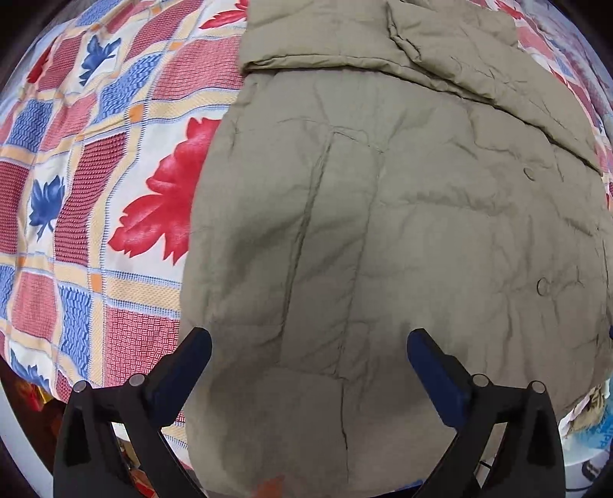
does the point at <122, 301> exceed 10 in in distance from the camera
no
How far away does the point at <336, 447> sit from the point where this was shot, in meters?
0.11 m
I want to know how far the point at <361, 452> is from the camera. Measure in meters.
0.11 m
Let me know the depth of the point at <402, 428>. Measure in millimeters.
112 mm
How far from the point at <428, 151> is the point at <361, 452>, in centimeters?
21 cm
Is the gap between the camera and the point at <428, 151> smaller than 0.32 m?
yes
